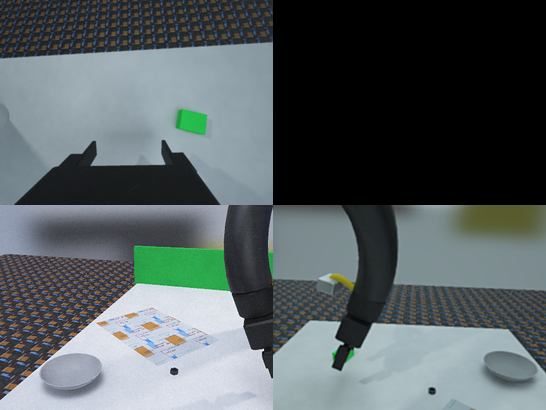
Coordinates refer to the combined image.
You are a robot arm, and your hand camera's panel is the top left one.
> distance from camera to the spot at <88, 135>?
Roughly 21.0 centimetres.
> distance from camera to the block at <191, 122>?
Roughly 18.4 centimetres.
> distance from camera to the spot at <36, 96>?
Roughly 23.9 centimetres.
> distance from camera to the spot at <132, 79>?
Roughly 23.8 centimetres.
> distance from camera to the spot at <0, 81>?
Roughly 25.4 centimetres.
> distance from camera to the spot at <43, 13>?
Roughly 155.7 centimetres.
